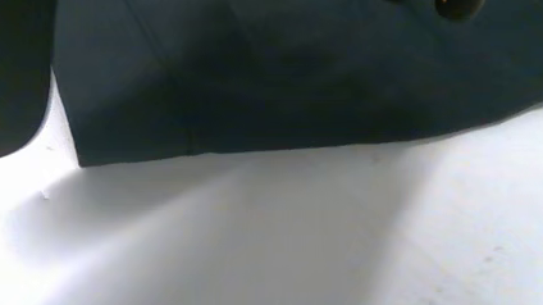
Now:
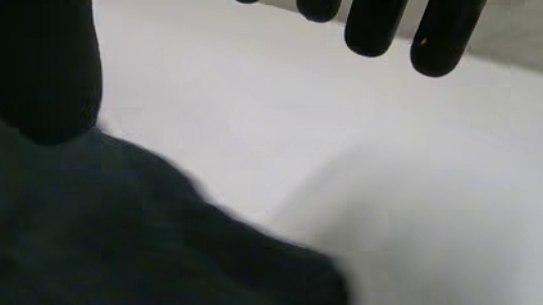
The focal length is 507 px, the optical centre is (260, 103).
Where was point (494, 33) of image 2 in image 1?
out of view
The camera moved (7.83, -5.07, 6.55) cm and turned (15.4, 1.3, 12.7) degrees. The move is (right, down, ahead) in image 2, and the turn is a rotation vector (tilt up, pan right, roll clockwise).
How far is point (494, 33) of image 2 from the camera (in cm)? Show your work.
Match in image 1: out of view, so can't triangulate
Depth by eye ≈ 52.2 cm
